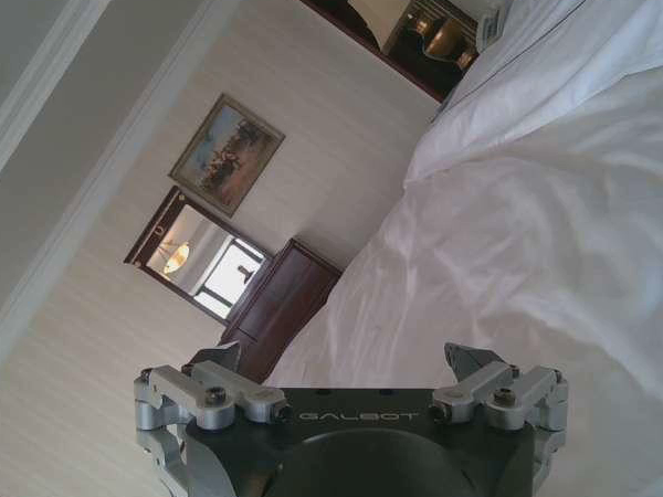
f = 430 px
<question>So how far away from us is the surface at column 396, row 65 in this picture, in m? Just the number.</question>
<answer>3.41</answer>
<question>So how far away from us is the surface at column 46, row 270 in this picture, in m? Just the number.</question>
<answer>3.43</answer>
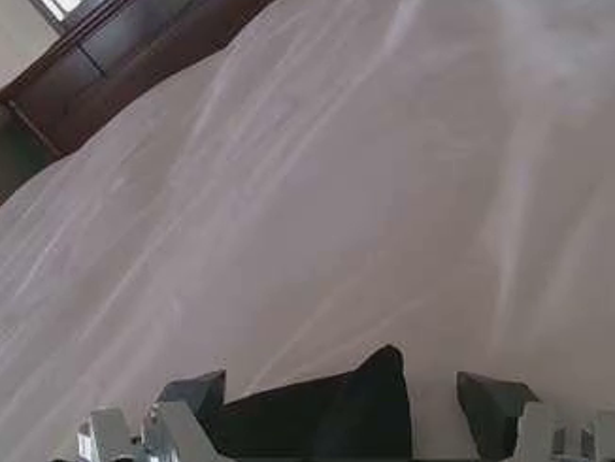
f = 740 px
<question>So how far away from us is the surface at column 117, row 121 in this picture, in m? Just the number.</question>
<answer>1.23</answer>
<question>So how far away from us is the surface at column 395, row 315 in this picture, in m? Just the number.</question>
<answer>0.25</answer>
